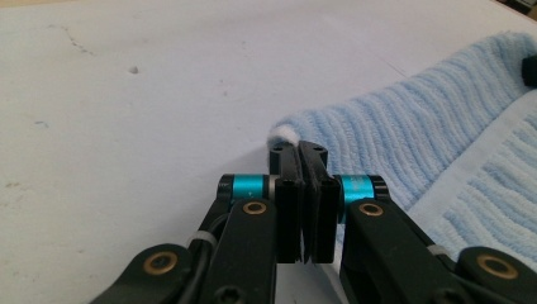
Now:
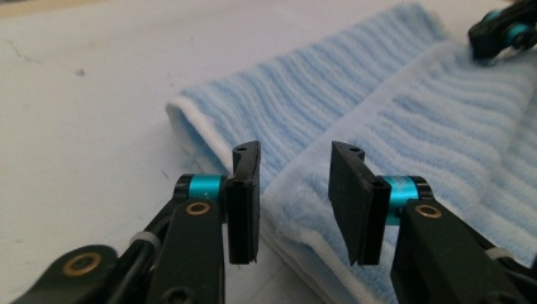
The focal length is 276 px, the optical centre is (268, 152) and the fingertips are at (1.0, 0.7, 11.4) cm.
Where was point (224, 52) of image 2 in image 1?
[276, 62]
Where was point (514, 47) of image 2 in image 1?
out of view
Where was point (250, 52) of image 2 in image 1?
[302, 65]
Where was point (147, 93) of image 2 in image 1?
[201, 100]
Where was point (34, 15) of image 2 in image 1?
[89, 2]
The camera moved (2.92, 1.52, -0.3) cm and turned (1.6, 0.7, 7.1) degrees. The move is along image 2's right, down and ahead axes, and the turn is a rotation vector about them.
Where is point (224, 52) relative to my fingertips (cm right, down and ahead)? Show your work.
Match in image 1: (276, 62)
Lens distortion: small
Without the rotation = (276, 62) rotated by (-1.6, -0.7, -7.1) degrees = (262, 70)
Shift in x = 262 - 224 = 38 px
Pixels from centre = 262 - 268 = -6 px
Depth = (focal length * move right - pixels from centre * move ahead) / shift = (276 * 2.92 - (-6) * (-0.3)) / 38 = (805.92 - 1.8) / 38 = 804.12 / 38 = 21.2 cm
Right of the camera = (x - centre x) * depth / focal length = (224 - 268) * 21.2 / 276 = -3.4 cm
Down from the camera = (y - centre y) * depth / focal length = (52 - 152) * 21.2 / 276 = -7.7 cm
Offset = (right, down, depth) - fingertips = (-3.4, -7.7, 21.2) - (1.0, 0.7, 11.4) = (-4.4, -8.4, 9.8) cm
If I closed now, would that point be between the fingertips? no
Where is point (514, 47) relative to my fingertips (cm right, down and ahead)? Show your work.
Match in image 1: out of view, so can't triangulate
Estimated depth ≈ 20.2 cm
Right of the camera ≈ 18.2 cm
Down from the camera ≈ -7.7 cm
Offset = (right, down, depth) - fingertips = (18.2, -7.7, 20.2) - (1.0, 0.7, 11.4) = (17.2, -8.4, 8.8) cm
If I closed now, would that point be between the fingertips? no
